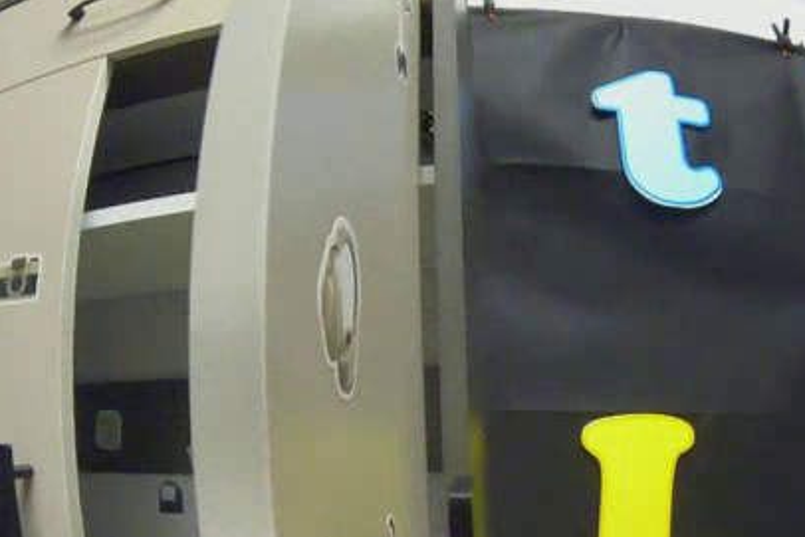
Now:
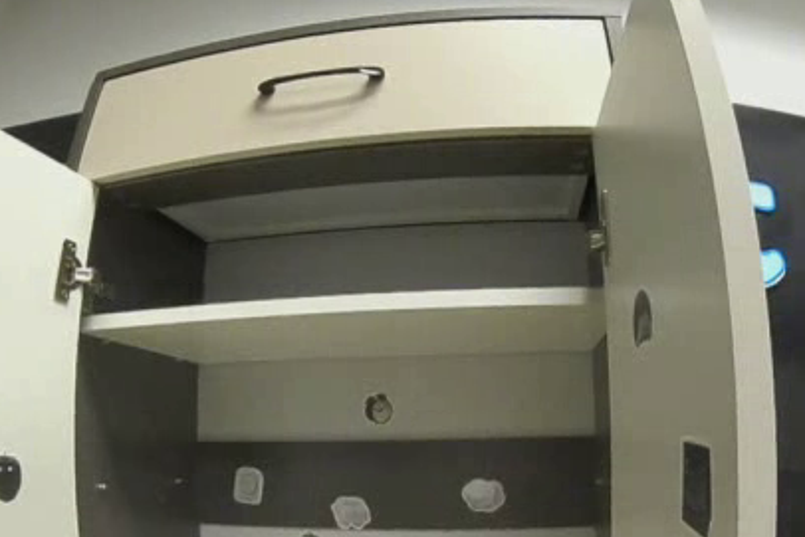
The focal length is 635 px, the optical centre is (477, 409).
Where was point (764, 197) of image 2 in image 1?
[697, 113]
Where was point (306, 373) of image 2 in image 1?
[161, 312]
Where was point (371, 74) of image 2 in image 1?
out of view
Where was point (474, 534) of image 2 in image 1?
hidden
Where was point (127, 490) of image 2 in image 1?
out of view
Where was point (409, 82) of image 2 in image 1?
out of view
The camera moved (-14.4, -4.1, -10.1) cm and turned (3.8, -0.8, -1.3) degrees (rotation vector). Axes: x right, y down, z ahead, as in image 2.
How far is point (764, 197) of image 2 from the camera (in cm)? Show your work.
Match in image 1: (697, 113)
Lens distortion: too large to triangulate
Depth by eye ≈ 104.3 cm
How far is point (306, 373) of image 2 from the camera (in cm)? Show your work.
Match in image 1: (161, 312)
Lens distortion: too large to triangulate
Depth by eye ≈ 80.1 cm
